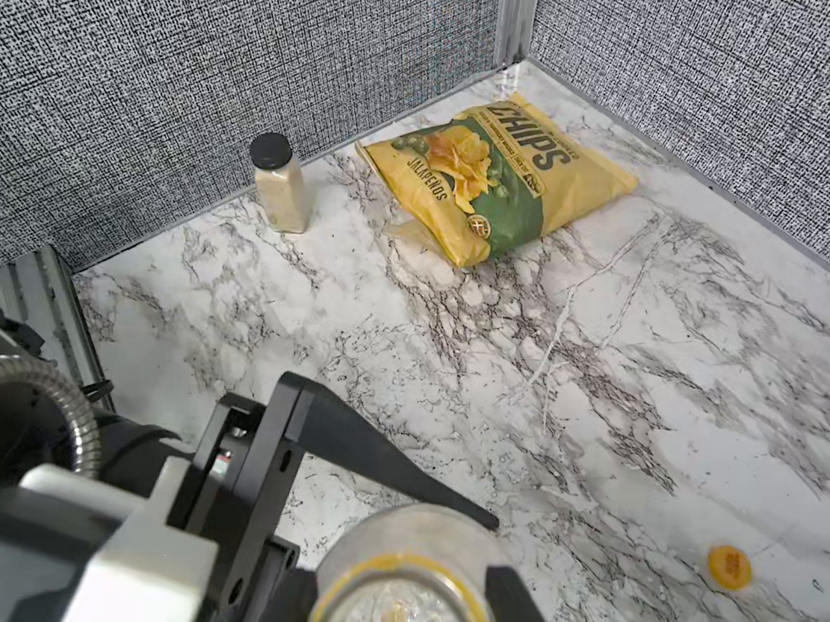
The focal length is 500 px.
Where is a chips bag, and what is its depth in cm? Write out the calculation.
Location: (491, 176)
Opposite edges: (475, 107), (529, 240)
Size in the image = sqrt((529 - 475)**2 + (240 - 107)**2) = 144 px
True size ~ 16.4 cm
Distance from the camera = focal length * true size / size in the image = 500 * 16.4 / 144 = 56.9 cm
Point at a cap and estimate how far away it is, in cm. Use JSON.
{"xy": [267, 148], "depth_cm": 53.8}
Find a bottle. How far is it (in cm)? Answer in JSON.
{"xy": [282, 192], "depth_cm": 55.8}
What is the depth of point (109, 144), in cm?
58.8
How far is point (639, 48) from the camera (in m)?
0.678
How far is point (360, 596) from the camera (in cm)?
7.0
